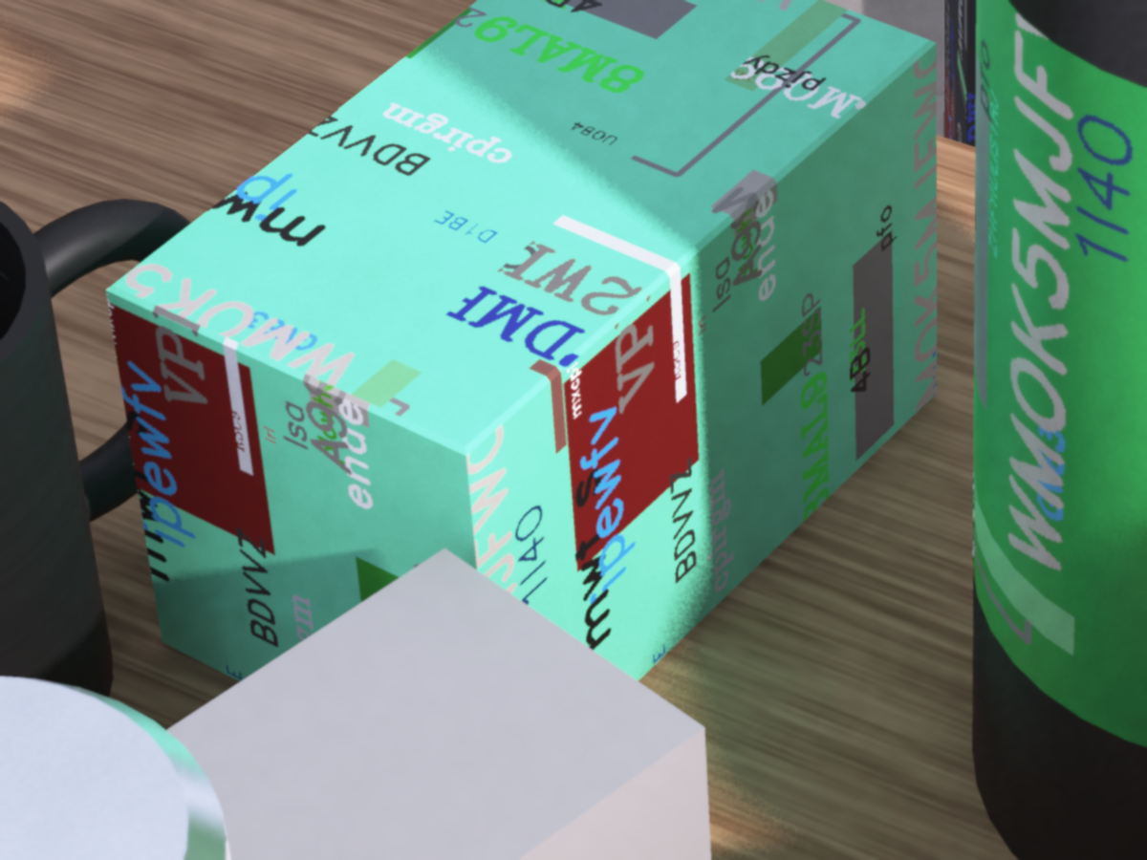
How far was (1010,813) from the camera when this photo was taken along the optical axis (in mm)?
651

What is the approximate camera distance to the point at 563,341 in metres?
0.637

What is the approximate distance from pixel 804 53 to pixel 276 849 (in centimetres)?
17.7

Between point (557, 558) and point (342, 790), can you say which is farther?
point (557, 558)

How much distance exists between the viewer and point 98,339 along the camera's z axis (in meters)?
0.765

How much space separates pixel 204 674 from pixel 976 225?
0.165m

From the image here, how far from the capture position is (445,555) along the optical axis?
2.061ft

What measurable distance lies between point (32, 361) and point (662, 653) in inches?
4.65

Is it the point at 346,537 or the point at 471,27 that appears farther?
the point at 471,27

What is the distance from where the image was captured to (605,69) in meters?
0.690

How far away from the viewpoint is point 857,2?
2071 mm

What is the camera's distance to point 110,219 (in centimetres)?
67.3

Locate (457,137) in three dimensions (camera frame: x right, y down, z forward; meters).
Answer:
(-0.018, -0.046, 0.678)

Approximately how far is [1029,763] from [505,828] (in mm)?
94

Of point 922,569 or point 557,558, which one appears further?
point 922,569

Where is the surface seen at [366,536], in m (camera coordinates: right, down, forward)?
(-0.031, 0.016, 0.647)

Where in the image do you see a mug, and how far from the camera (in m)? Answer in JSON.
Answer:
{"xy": [43, 445], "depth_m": 0.648}

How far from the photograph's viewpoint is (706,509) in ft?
2.250
